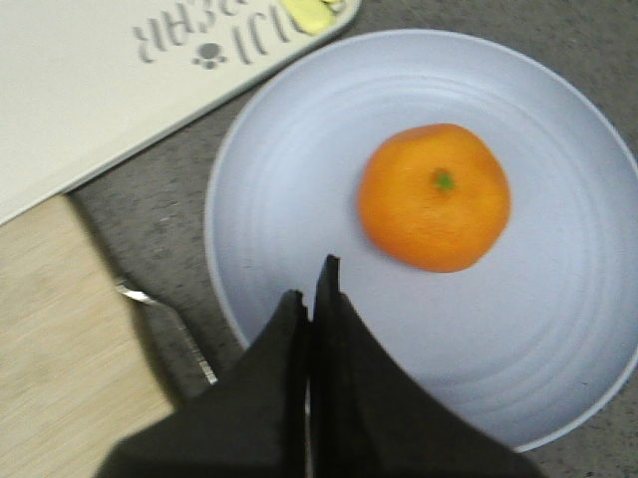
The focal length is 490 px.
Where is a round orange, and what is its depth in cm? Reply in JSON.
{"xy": [433, 201], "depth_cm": 21.6}
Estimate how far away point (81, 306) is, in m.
0.253
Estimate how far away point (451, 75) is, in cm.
28.8
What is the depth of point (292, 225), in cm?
27.4
